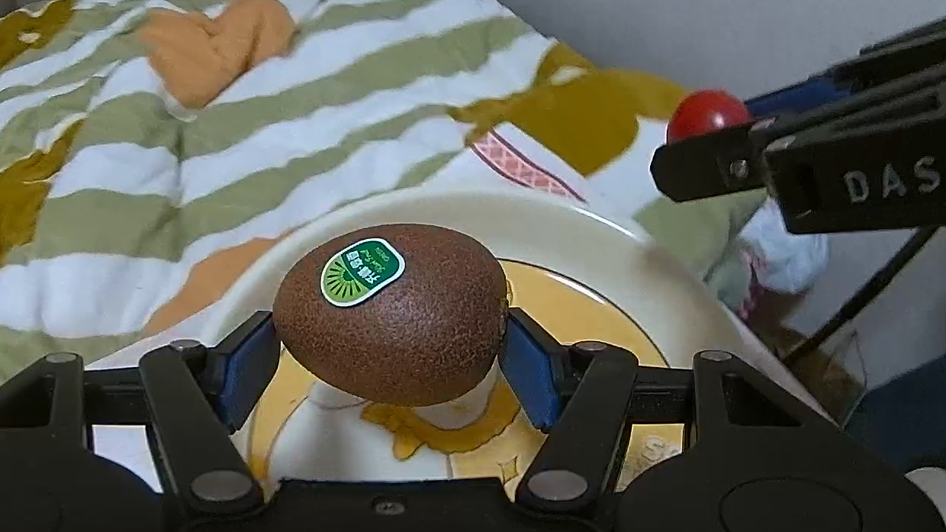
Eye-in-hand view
With pixel columns counted from the left edge, is the centre column minus the cherry tomato seen at [701, 113]'s column positive or negative?
=> negative
From the camera's view, which way should the kiwi be slid if it is meant to get closer to the cherry tomato seen at [701, 113] sideways: left or right?
=> right
